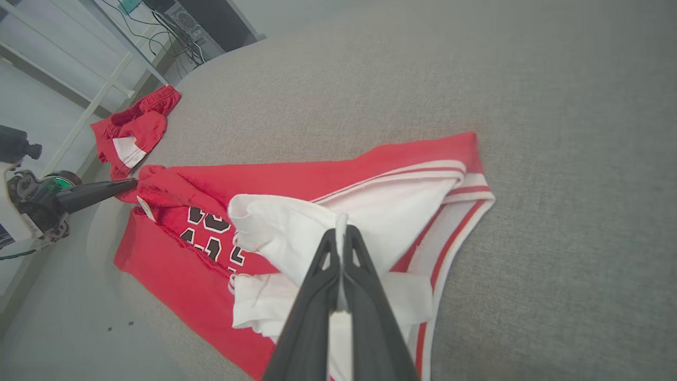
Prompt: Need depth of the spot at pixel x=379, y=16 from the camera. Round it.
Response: Approx. 31 cm

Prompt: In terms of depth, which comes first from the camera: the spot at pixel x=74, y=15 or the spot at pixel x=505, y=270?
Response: The spot at pixel x=505, y=270

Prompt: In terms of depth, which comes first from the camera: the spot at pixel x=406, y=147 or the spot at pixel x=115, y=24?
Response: The spot at pixel x=406, y=147

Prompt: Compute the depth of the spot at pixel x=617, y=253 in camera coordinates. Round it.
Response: Approx. 12 cm

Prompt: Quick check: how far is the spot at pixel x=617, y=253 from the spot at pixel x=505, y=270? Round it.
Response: Approx. 5 cm

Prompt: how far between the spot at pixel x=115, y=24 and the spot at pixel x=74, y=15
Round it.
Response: Approx. 63 cm

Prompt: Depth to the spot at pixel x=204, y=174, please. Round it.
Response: Approx. 31 cm

